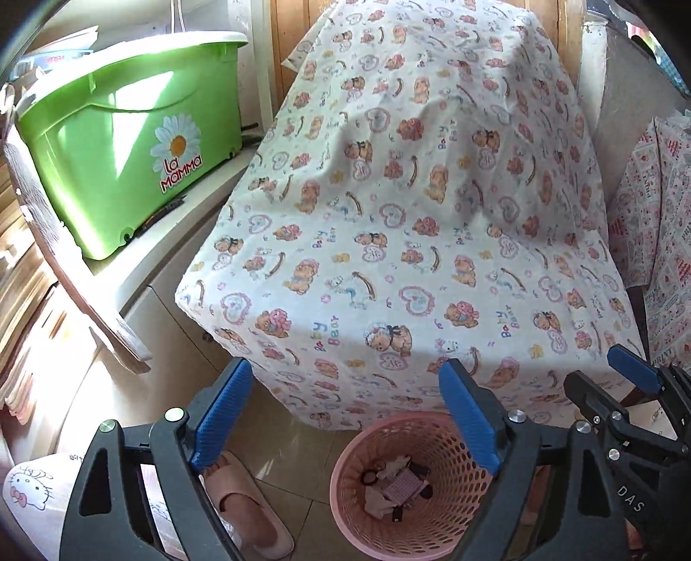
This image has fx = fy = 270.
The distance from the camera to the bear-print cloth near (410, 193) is 31.6 cm.
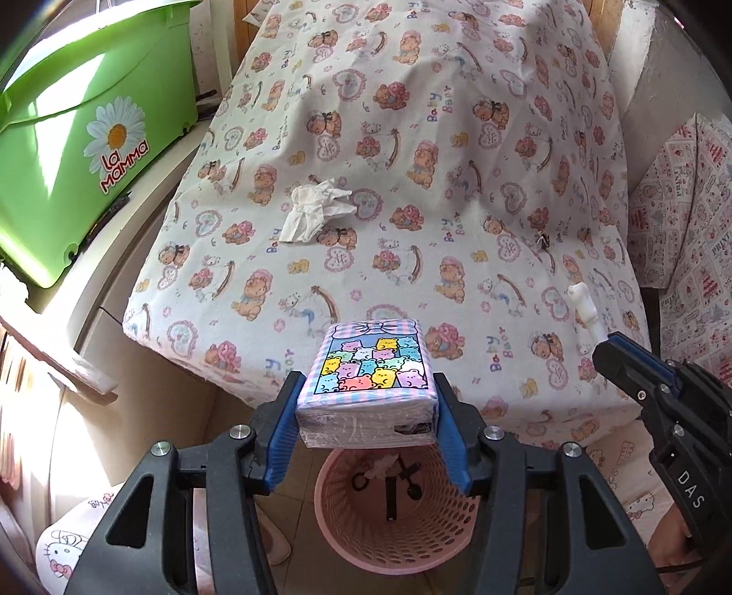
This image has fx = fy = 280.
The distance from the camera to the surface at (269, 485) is 6.3 cm.
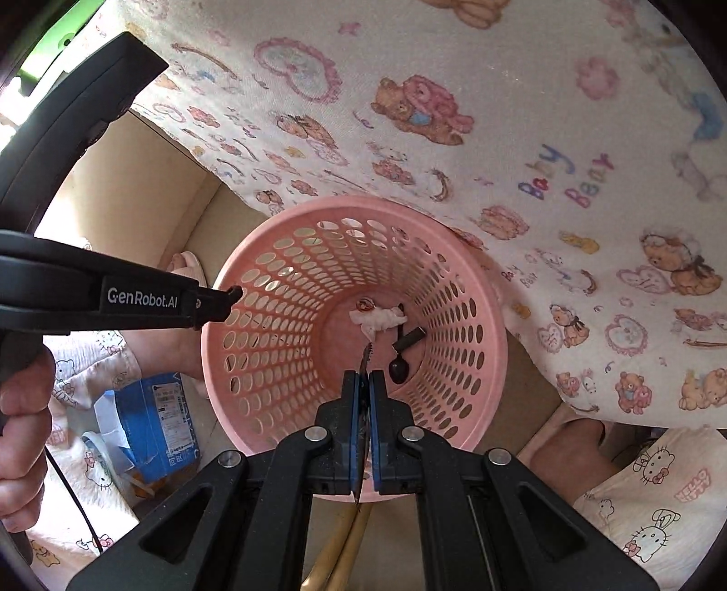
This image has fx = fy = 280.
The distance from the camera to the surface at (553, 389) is 35.4 cm.
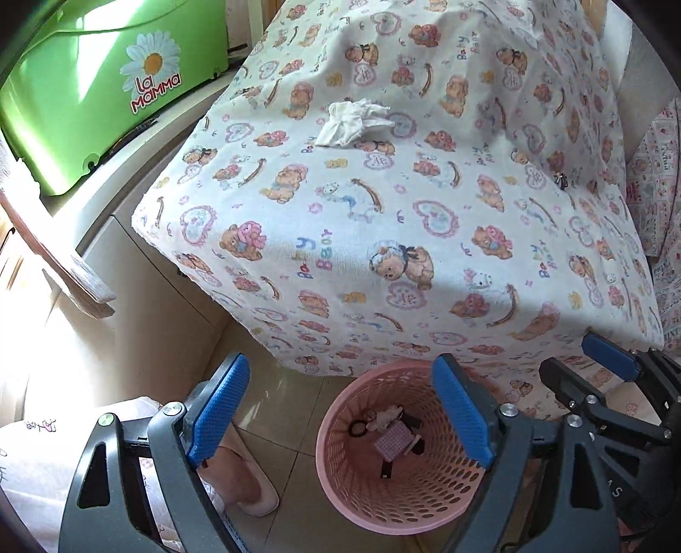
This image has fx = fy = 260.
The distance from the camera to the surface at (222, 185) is 18.4 cm.
